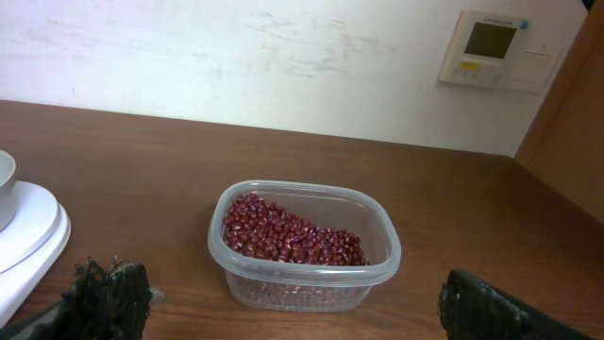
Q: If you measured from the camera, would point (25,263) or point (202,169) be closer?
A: point (25,263)
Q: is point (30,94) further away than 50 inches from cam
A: no
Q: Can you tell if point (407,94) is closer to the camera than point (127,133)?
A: no
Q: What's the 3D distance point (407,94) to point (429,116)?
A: 2.9 inches
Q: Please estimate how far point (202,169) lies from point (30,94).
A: 15.5 inches
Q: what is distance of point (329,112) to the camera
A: 24.5 inches
